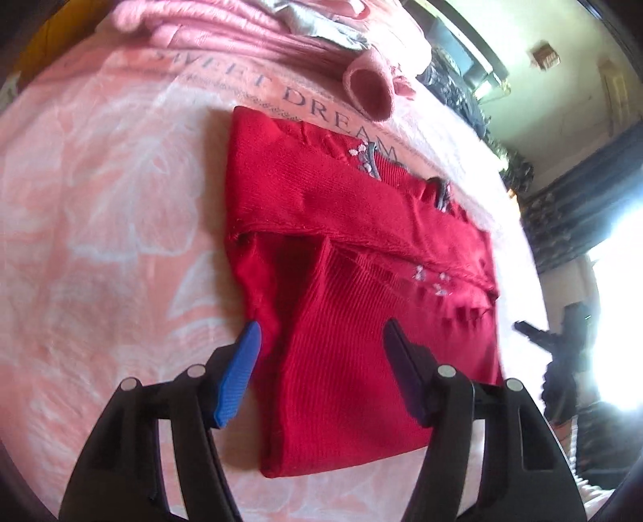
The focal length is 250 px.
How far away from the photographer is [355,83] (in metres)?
0.317

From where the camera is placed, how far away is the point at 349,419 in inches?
6.32

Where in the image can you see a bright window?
(619,304)

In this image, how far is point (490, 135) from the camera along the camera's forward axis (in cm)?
151.3

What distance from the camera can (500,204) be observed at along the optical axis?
721mm

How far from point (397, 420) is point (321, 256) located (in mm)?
161

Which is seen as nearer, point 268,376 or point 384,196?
point 268,376

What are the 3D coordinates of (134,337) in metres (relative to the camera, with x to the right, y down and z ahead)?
(-0.114, 0.045, 0.112)

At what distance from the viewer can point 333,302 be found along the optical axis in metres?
0.193

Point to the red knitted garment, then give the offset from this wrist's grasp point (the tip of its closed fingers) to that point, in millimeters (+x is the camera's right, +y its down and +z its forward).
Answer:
[342, 249], offset (17, -47, 84)

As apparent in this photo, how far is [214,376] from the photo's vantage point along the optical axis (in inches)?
2.78

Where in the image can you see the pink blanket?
(100, 192)

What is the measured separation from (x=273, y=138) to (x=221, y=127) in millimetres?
54

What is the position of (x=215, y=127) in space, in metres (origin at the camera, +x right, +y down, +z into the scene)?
(-0.104, -0.133, 0.196)

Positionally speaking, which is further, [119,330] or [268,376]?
[268,376]

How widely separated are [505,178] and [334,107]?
2234mm

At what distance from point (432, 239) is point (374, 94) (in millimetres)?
256

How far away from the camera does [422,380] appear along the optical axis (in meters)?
0.072

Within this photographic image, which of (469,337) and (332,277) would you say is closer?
(332,277)

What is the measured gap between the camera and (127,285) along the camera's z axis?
0.119 meters
